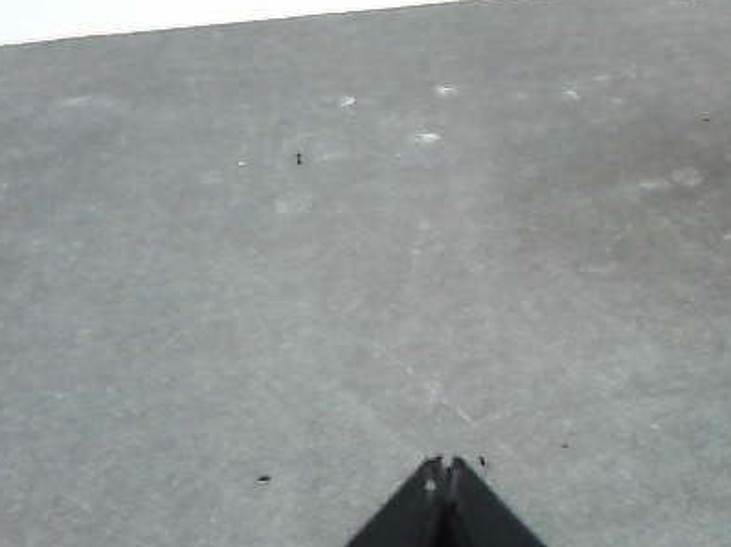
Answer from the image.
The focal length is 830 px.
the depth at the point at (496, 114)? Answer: 0.496 m
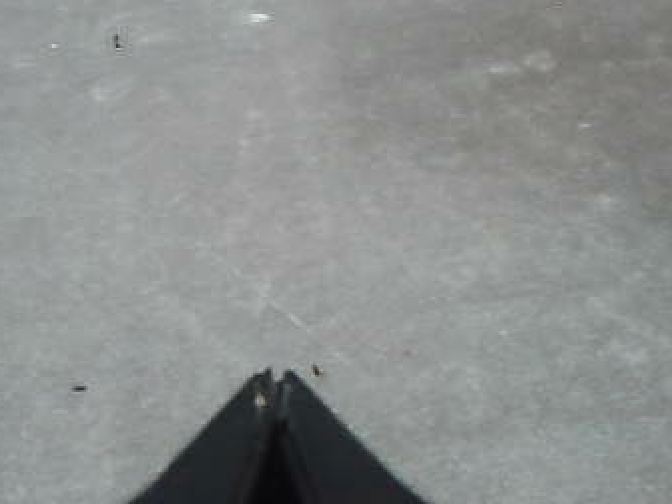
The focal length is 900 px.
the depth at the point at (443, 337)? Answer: 0.283 m
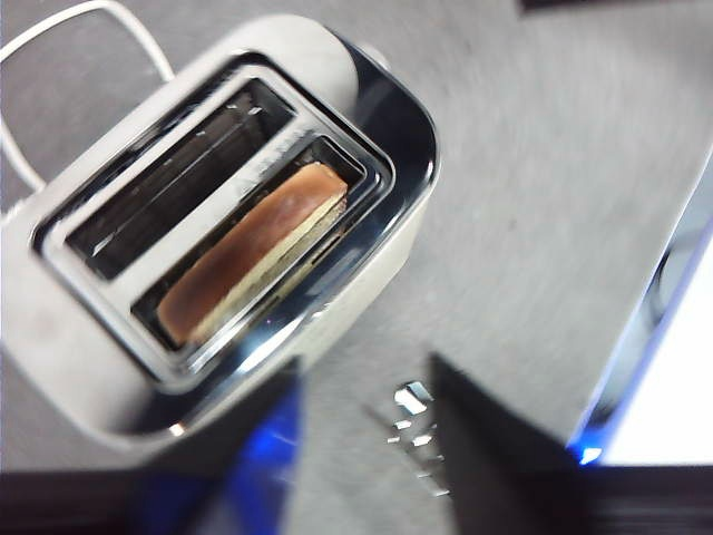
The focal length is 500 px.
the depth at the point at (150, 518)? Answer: 0.057 m
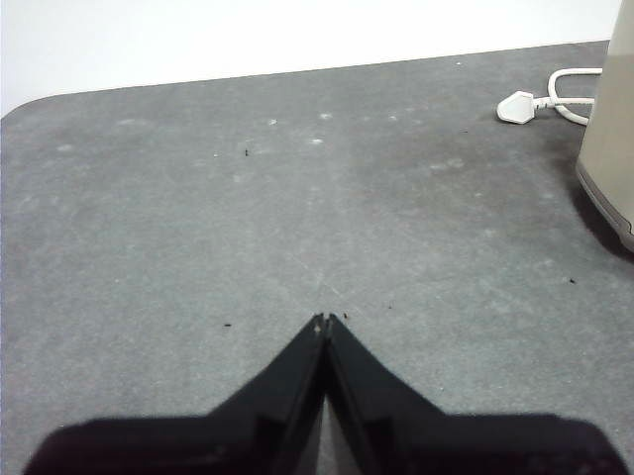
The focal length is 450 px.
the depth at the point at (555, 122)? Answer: 0.477 m
